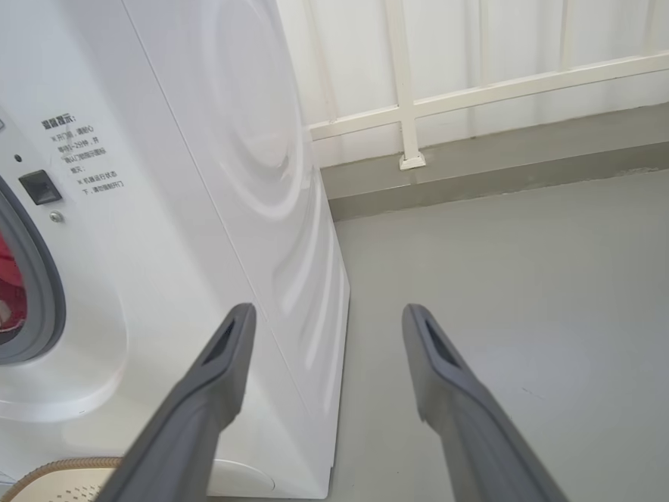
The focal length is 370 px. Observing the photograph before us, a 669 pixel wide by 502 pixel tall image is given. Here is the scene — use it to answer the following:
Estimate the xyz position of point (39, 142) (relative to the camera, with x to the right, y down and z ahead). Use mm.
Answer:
(-172, -64, 210)

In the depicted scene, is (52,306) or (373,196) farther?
(373,196)

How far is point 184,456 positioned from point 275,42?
22.50 inches

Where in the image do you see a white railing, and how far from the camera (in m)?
(514, 86), 1.080 m

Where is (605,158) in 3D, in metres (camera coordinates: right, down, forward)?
(0.689, -0.235, 0.991)

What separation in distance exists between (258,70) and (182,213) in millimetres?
266

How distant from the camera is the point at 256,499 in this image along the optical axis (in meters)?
0.495

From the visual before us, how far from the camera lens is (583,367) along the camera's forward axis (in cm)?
56.9

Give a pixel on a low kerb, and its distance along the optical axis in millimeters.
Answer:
(552, 157), 1012 millimeters

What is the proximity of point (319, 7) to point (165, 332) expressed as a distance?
1.038 m

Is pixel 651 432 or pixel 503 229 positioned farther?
pixel 503 229

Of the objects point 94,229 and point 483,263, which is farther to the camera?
point 483,263

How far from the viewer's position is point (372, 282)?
864 millimetres

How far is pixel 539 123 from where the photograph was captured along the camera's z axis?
1.218 metres

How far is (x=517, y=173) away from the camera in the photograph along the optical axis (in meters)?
1.031

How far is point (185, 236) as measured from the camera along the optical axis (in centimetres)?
24.5

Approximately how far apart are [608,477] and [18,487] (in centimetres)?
74.9

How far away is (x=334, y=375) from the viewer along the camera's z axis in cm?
58.5

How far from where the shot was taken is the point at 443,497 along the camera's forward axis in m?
0.452
